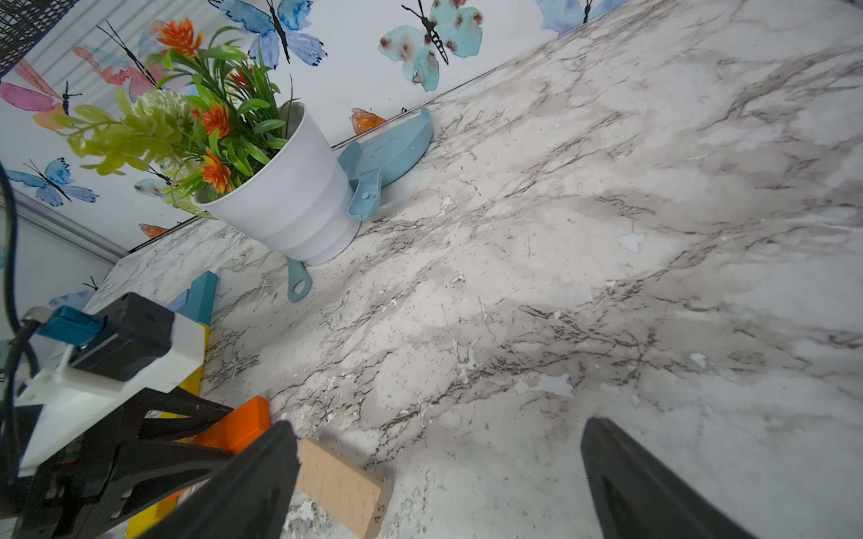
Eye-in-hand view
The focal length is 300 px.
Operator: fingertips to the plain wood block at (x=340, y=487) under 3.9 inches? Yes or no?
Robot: no
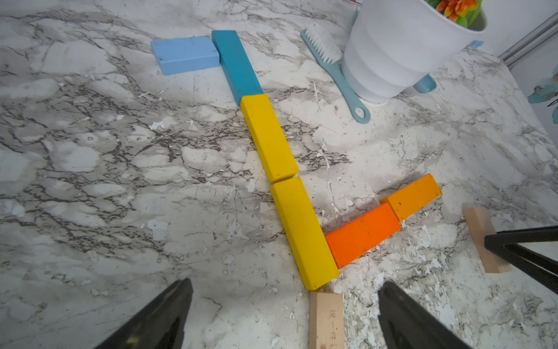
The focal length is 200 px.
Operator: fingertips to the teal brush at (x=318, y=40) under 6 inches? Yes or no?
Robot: no
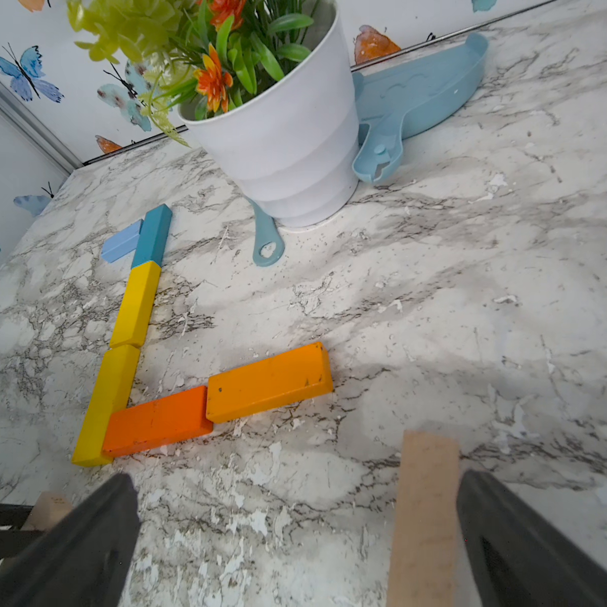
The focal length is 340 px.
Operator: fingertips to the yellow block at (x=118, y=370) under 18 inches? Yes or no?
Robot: yes
